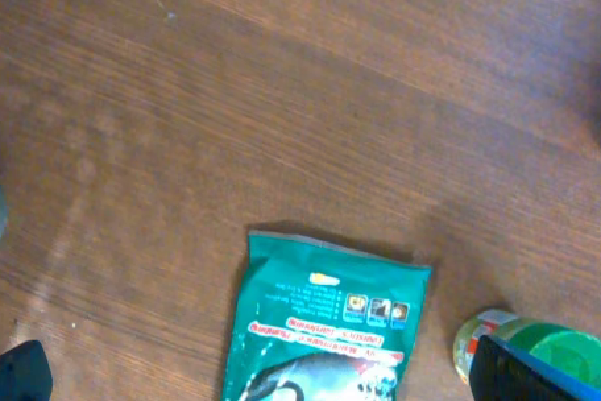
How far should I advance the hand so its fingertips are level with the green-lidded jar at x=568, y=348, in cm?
approx. 12.4 cm
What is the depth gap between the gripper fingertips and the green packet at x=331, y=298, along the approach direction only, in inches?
approx. 7.1 in
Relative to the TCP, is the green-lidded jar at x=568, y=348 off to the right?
yep
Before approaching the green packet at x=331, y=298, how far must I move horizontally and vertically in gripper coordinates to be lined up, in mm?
50 mm right, 122 mm down
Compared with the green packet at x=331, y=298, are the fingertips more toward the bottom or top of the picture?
bottom
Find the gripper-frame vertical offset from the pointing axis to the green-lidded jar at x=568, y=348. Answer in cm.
11.5 cm down
